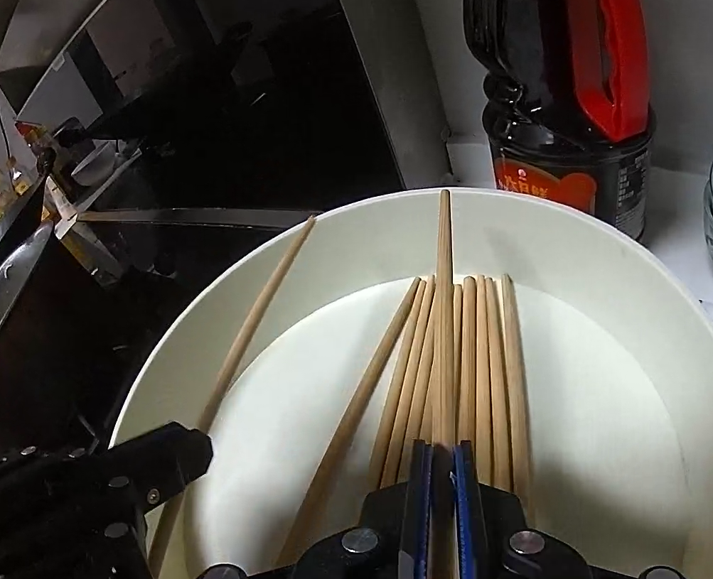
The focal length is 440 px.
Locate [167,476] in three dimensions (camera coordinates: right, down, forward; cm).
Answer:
(-6.8, 6.0, 13.1)

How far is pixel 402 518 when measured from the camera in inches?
3.15

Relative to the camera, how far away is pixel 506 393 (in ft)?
0.637

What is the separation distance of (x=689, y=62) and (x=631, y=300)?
18.0 cm

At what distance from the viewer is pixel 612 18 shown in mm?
137

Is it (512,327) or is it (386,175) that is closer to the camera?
(512,327)

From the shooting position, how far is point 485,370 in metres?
0.203

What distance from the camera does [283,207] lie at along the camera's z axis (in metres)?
0.417

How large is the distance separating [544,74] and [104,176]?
108.4 cm

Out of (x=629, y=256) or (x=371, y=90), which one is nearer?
(x=629, y=256)

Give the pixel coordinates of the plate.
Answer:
[708, 369]

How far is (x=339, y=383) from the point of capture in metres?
0.238

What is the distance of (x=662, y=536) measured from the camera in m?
0.123

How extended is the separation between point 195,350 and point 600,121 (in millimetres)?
251

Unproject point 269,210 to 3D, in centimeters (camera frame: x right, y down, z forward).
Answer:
(-8.8, -8.0, 43.1)

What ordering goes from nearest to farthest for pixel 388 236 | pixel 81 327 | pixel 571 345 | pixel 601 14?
pixel 601 14, pixel 571 345, pixel 388 236, pixel 81 327

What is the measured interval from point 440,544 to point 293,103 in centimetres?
30.0

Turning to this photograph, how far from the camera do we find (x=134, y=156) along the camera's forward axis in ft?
3.194
